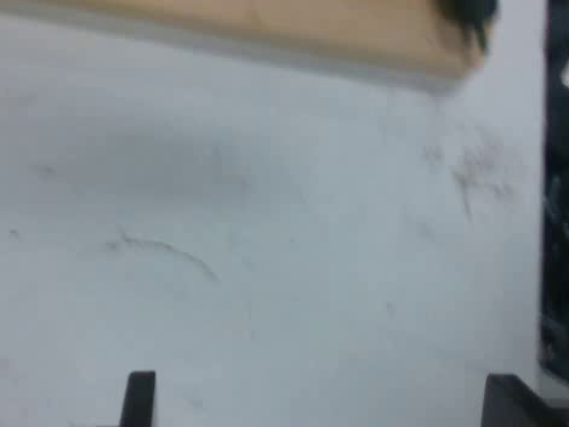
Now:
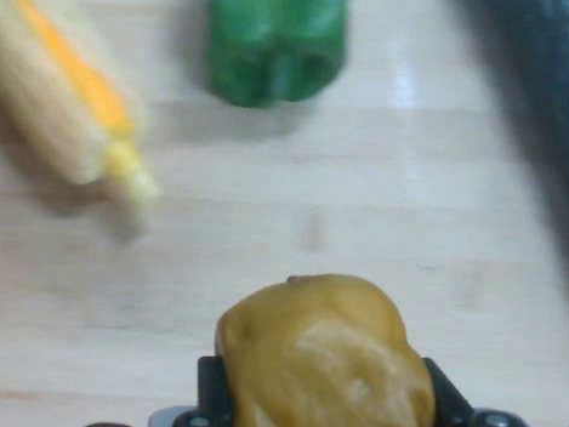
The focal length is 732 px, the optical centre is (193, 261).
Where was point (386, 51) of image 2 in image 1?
out of view
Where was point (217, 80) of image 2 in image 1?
out of view
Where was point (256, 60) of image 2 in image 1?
out of view
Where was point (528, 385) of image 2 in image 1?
out of view
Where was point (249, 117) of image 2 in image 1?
out of view
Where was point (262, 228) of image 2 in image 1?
out of view
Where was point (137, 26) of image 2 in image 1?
out of view
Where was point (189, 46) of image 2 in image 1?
out of view
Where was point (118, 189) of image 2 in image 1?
out of view
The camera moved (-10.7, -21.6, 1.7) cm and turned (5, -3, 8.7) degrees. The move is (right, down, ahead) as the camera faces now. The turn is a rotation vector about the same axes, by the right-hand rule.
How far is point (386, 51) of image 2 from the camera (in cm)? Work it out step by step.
In image 1: out of view, so can't triangulate
Depth by eye ≈ 36.6 cm
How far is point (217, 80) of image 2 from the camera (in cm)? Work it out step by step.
In image 1: out of view, so can't triangulate
Depth by eye ≈ 35.2 cm
